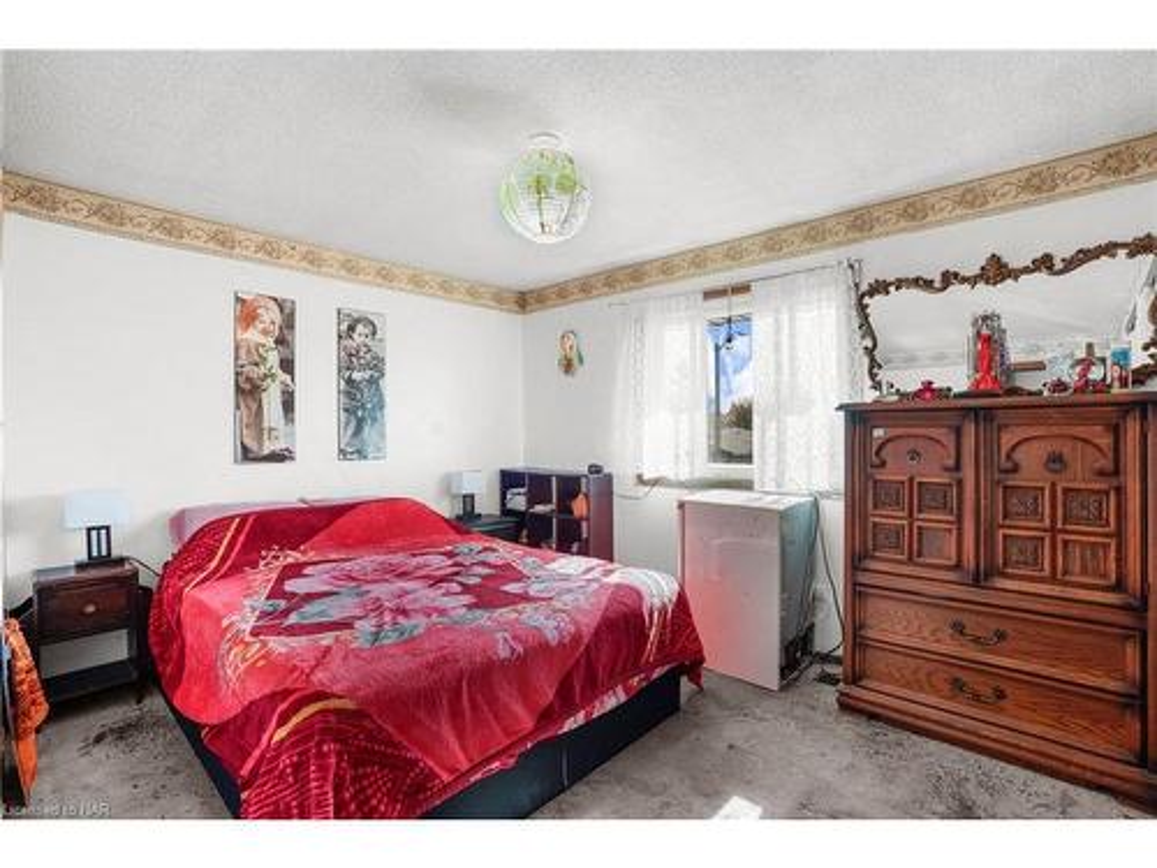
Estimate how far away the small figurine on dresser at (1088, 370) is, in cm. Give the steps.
Edges: (1089, 341), (1089, 391)
Physical size ~ 22.9 cm
Apparent size = 391 - 341 = 50 px
Focal length ~ 580 px
Depth = focal length * physical size / apparent size = 580 * 22.9 / 50 = 265.6 cm
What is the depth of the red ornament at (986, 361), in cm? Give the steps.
Edges: (985, 329), (985, 392)
Physical size ~ 29.4 cm
Apparent size = 392 - 329 = 63 px
Depth = focal length * physical size / apparent size = 580 * 29.4 / 63 = 270.7 cm
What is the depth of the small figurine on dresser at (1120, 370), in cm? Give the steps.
Edges: (1120, 345), (1120, 389)
Physical size ~ 19.7 cm
Apparent size = 389 - 345 = 44 px
Depth = focal length * physical size / apparent size = 580 * 19.7 / 44 = 259.7 cm
